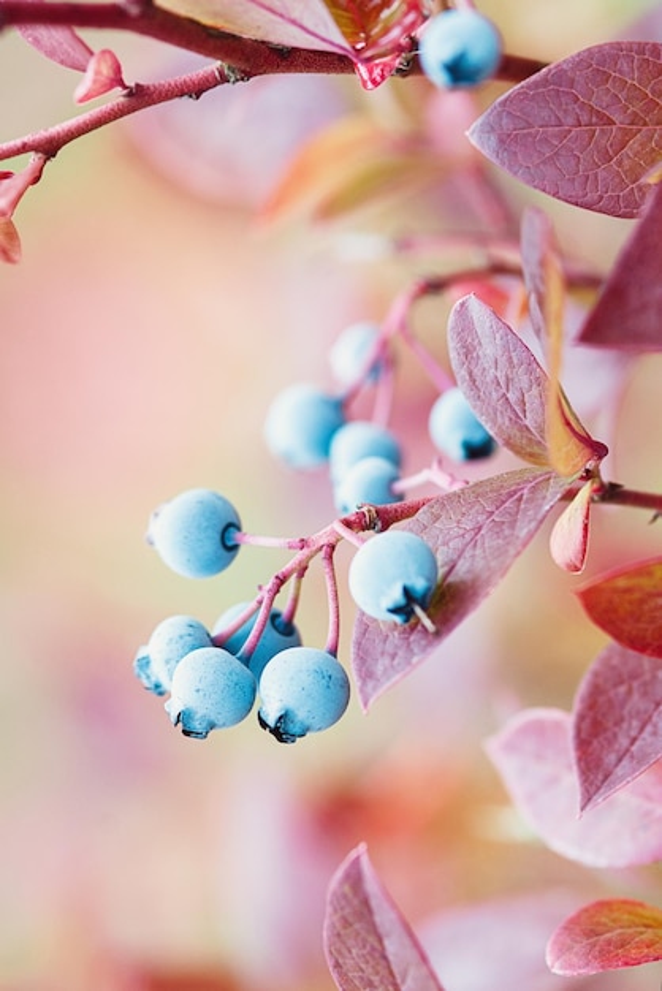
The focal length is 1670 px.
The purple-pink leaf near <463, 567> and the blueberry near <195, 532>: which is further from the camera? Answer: Looking at the purple-pink leaf near <463, 567> and the blueberry near <195, 532>, the one further back is the blueberry.
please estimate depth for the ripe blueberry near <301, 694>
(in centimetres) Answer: The distance between the lens and the ripe blueberry near <301, 694> is 19.8 centimeters.
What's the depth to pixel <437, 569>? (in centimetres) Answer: Measured from the camera, pixel <437, 569> is 19.3 centimeters away.
